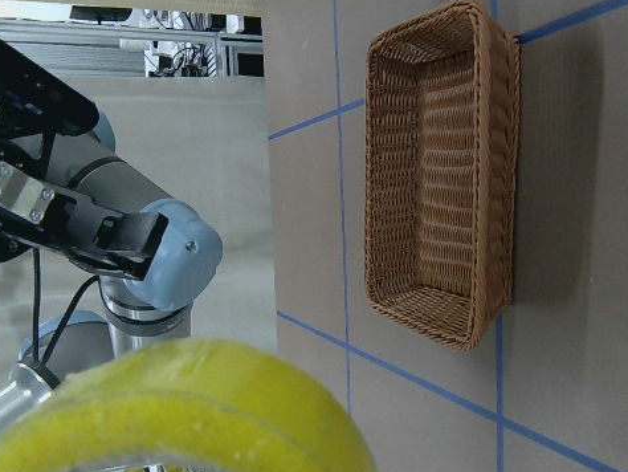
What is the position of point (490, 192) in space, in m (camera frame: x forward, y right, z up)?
(0.600, 0.172, 0.042)

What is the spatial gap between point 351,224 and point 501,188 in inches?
16.36

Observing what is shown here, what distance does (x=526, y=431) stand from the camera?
638 millimetres

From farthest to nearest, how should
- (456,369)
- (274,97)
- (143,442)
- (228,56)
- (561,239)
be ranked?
(228,56)
(274,97)
(456,369)
(561,239)
(143,442)

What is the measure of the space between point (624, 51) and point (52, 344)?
55.9 centimetres

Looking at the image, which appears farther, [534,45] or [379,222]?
[379,222]

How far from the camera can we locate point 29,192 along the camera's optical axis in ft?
1.029

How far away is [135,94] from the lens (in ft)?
6.068

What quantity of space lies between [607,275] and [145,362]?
1.623ft

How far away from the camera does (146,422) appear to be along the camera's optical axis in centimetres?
11.3

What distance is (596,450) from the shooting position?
551 millimetres

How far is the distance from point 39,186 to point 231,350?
22.4cm

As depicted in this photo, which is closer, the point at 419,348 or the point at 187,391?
the point at 187,391

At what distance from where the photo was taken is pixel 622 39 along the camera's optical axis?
507 millimetres

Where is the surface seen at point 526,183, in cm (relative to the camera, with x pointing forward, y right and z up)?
(61.8, 21.2, 5.2)

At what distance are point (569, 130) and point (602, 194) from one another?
69mm

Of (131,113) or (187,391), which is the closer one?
(187,391)

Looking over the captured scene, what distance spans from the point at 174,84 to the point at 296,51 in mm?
802

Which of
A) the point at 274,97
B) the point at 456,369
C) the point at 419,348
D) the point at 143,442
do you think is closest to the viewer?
the point at 143,442

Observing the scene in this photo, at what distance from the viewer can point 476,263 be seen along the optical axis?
596 mm

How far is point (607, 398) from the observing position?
53.7 cm

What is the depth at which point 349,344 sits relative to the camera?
3.447 ft

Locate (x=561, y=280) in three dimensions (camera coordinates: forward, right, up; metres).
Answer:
(0.581, 0.234, -0.042)
